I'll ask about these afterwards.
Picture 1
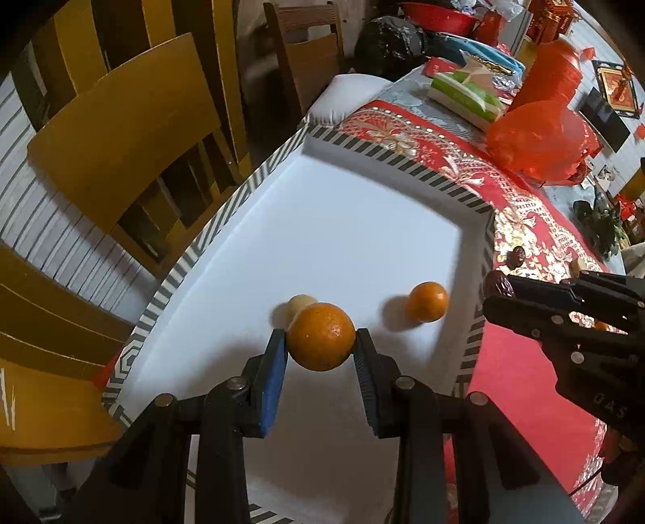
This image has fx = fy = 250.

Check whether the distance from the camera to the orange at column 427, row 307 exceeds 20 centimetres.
No.

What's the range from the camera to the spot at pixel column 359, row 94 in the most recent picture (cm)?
61.8 centimetres.

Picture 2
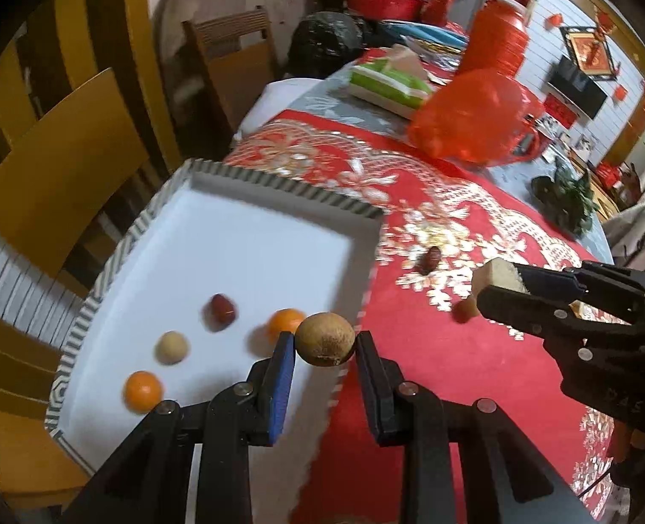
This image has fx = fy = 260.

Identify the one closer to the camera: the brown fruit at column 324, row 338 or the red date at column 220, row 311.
The brown fruit.

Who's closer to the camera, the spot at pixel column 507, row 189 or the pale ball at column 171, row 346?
The pale ball at column 171, row 346.

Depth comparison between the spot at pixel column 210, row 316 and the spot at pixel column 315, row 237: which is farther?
The spot at pixel column 315, row 237.

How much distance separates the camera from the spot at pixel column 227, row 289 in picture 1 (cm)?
18.9 centimetres.

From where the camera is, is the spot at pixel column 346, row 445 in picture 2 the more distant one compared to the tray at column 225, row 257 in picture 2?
No.

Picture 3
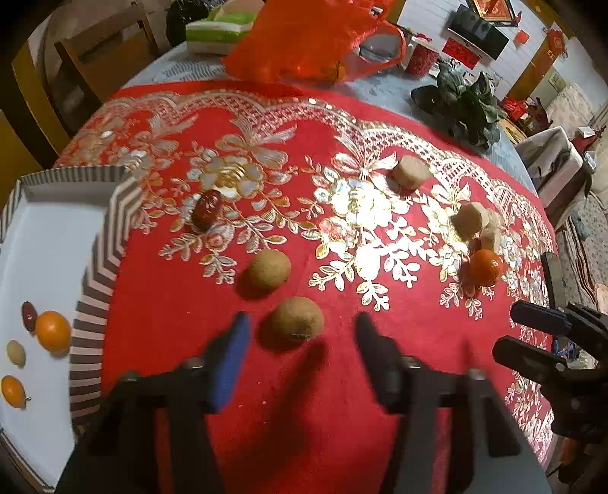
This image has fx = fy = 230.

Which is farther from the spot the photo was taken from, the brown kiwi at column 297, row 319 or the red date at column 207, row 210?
The red date.

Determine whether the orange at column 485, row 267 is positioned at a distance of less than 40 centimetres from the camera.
Yes.

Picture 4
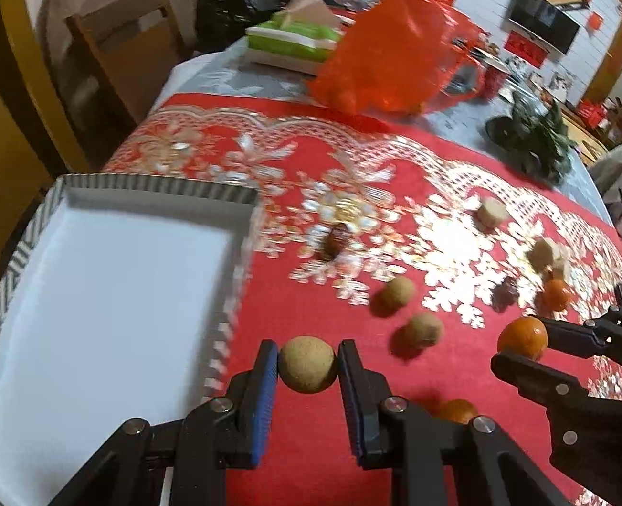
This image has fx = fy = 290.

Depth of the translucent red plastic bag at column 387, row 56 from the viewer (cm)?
28.0 centimetres.

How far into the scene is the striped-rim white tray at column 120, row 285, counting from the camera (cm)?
19.9 centimetres.

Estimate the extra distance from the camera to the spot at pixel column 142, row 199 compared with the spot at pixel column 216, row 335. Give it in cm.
4.3 centimetres.

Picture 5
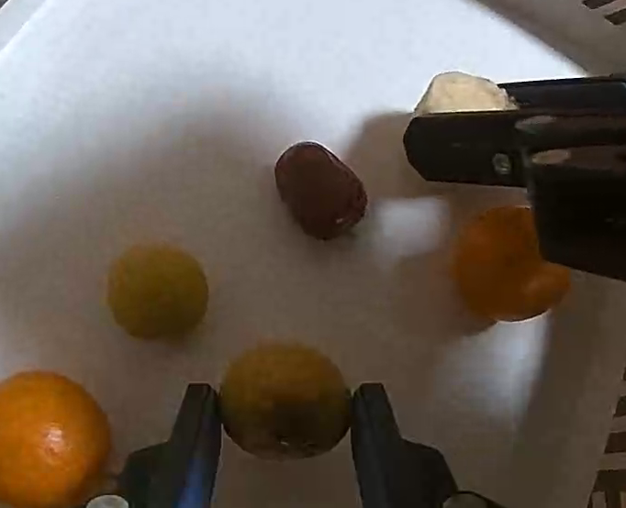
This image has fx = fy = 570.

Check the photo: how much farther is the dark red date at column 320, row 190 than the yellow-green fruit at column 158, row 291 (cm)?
2.0 centimetres.

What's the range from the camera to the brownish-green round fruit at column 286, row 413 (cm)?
10.9 centimetres.

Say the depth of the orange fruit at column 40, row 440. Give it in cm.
10.1 centimetres.

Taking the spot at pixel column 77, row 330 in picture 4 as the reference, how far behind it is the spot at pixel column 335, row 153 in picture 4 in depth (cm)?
12.7 centimetres.

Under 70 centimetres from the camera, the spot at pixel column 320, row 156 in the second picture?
Yes.

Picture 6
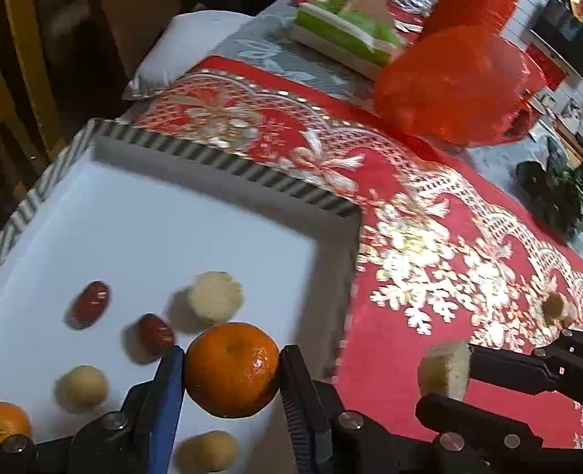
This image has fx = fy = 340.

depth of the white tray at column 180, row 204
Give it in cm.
24.7 centimetres.

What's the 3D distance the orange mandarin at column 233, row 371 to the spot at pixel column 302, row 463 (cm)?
3.9 centimetres.

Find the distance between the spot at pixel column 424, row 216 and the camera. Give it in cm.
32.5 centimetres.

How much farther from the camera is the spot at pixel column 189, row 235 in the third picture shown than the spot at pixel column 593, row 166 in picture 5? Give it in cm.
7.8 centimetres.

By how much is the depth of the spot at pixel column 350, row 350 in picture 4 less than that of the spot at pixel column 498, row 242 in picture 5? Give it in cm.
3.2 centimetres.

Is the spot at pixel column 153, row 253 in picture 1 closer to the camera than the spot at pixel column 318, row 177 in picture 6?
No.

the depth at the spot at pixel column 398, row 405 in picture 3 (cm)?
6.2 centimetres.

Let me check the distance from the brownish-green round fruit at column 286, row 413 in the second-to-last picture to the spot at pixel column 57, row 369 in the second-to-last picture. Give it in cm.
6.5 centimetres.

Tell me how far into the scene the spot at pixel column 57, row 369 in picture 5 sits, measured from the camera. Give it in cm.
13.3 centimetres.

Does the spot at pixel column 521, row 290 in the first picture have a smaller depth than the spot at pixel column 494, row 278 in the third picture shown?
Yes.

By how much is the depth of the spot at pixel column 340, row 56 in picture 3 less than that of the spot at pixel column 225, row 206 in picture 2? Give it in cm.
8.8 centimetres.

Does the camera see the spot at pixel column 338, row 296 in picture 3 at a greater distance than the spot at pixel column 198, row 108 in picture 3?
No.

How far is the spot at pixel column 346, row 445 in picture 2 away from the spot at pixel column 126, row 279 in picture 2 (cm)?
25.2 centimetres.

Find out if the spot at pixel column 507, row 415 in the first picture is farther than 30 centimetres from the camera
No.

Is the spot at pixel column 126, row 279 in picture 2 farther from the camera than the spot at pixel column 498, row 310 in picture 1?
Yes.

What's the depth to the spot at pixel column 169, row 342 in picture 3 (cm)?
12.4 centimetres.

